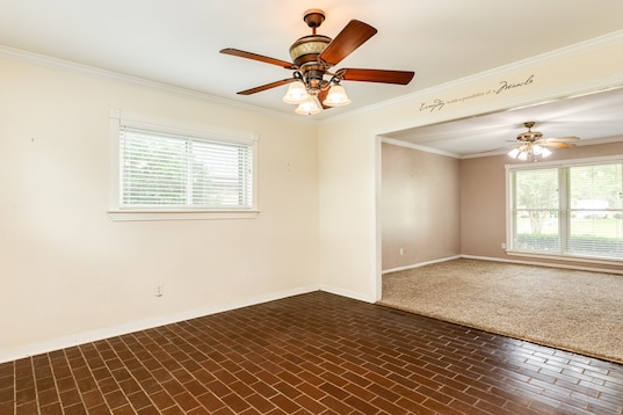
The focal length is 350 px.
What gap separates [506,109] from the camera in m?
3.61

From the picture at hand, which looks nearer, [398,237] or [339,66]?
[339,66]

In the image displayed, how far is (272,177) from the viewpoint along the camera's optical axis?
15.9 ft

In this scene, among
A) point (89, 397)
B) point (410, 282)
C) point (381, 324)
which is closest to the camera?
point (89, 397)

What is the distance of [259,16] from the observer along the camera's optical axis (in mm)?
2488

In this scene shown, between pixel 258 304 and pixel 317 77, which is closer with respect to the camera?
pixel 317 77

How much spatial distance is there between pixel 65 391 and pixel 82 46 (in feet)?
9.05

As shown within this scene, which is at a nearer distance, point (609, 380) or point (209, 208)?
point (609, 380)

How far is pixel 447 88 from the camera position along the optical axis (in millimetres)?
3990

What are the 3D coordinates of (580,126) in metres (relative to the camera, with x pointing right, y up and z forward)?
(4.39, 1.32, 5.94)

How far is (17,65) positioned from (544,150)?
24.9 ft

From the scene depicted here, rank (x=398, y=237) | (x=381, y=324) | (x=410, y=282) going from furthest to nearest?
(x=398, y=237) > (x=410, y=282) > (x=381, y=324)

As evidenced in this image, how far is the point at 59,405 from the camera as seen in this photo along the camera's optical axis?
2204mm

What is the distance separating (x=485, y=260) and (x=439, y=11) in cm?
727

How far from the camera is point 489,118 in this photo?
17.1 feet

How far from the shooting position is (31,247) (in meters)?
2.95

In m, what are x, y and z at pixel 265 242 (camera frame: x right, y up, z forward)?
(-0.66, -0.49, 4.78)

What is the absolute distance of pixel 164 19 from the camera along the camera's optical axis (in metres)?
2.50

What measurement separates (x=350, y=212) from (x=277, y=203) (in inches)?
42.3

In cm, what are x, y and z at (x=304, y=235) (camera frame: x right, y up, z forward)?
(-12, -44, 531)

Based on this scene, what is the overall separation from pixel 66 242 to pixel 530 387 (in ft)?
13.3

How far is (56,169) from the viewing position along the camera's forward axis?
10.1 feet

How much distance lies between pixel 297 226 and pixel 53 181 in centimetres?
310
